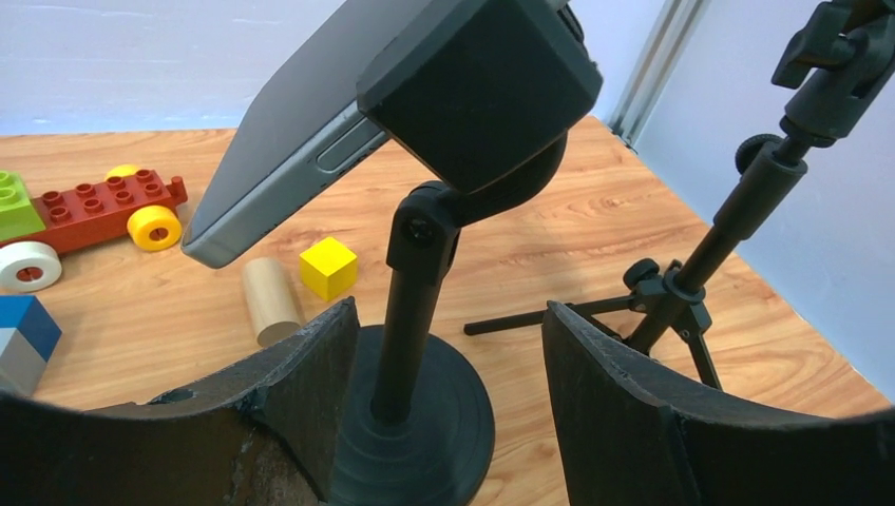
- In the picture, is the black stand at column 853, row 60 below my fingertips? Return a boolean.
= false
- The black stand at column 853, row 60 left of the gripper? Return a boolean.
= false
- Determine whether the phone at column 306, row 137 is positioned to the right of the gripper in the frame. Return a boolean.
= false
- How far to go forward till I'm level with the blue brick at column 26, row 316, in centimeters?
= 3
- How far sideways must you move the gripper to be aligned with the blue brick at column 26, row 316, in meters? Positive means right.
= -0.20
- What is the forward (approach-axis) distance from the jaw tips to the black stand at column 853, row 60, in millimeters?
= 73
